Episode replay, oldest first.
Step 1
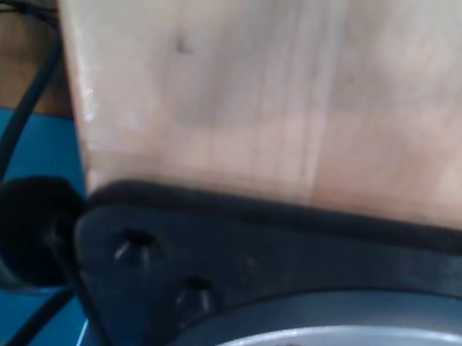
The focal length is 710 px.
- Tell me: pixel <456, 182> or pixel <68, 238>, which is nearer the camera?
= pixel <456, 182>
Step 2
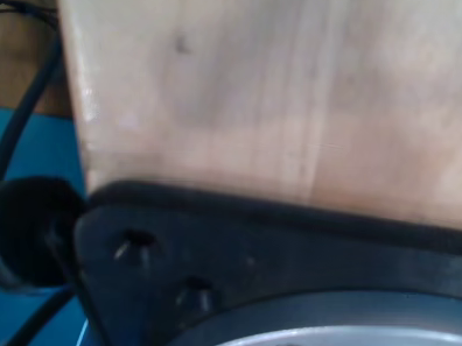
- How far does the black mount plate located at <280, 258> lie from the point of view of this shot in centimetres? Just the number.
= 13.3
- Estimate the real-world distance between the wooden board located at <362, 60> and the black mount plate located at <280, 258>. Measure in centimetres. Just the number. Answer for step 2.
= 4.4
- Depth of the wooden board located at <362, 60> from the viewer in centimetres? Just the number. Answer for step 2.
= 10.7
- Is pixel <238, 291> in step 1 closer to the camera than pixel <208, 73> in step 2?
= No.
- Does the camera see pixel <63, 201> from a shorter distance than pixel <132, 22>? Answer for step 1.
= No.
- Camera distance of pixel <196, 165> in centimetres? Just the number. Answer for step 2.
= 12.7
